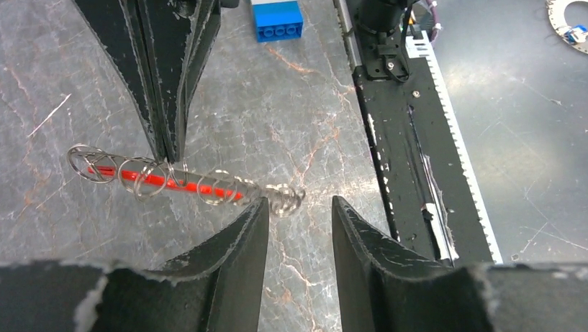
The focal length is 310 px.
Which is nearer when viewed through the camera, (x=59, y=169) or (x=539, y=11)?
(x=59, y=169)

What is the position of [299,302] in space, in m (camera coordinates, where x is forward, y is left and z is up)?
(0.342, -0.006, -0.151)

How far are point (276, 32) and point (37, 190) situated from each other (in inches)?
13.69

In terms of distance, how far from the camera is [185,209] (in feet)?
1.188

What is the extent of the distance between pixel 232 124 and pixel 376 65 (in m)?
0.220

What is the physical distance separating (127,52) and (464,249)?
0.403 meters

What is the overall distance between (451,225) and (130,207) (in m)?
0.384

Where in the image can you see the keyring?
[185, 180]

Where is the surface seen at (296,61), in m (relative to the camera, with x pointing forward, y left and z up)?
(0.439, -0.004, 0.148)

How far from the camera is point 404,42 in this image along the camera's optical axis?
43.4cm

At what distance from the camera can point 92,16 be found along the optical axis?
0.100 meters

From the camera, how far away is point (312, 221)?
0.371 metres

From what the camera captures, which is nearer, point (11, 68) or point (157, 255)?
point (157, 255)

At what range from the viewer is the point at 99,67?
40.8 centimetres

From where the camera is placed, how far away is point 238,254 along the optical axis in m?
0.083

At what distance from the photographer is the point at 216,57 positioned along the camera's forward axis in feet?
1.407

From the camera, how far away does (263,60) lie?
434mm
